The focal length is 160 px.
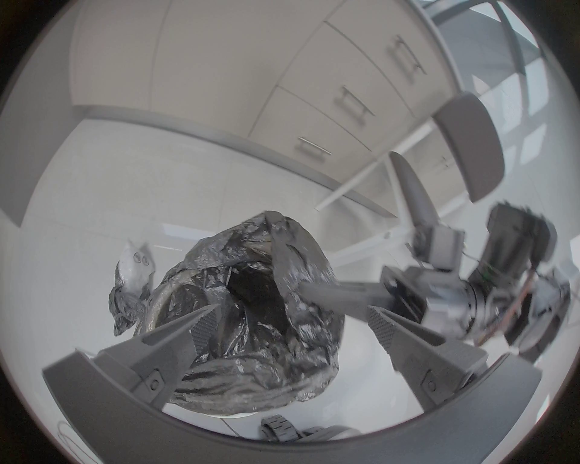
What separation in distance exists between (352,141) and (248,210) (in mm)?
470

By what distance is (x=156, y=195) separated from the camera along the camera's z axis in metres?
0.37

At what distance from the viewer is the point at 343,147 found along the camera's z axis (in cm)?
55.1

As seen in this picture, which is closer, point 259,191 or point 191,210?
point 191,210

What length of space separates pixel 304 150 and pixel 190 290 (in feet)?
1.94

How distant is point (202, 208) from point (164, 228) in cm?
13.1

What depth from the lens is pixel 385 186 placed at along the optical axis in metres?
0.77

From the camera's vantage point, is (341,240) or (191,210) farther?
(341,240)

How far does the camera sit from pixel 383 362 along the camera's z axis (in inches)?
25.35

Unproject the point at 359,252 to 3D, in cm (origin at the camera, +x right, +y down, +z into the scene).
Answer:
(14.4, 4.2, 30.8)

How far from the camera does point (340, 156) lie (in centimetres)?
59.3

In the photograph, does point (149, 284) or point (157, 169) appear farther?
point (157, 169)

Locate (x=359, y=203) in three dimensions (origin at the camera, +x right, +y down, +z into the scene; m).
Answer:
(0.474, -0.197, 1.014)

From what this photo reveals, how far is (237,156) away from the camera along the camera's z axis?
59.2cm

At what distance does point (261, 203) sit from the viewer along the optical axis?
57.9 cm

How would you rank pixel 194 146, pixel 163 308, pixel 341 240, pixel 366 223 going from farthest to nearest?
1. pixel 366 223
2. pixel 341 240
3. pixel 194 146
4. pixel 163 308

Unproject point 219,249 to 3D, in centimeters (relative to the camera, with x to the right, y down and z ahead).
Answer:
(-9.1, 2.2, 19.0)

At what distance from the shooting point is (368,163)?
0.62 m

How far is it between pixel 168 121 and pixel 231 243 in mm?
612

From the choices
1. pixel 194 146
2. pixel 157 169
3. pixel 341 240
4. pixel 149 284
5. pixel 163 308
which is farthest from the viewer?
pixel 341 240

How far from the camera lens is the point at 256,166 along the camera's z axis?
62.8 centimetres

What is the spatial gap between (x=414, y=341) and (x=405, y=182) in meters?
0.34

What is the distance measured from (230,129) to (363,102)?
45.8 cm
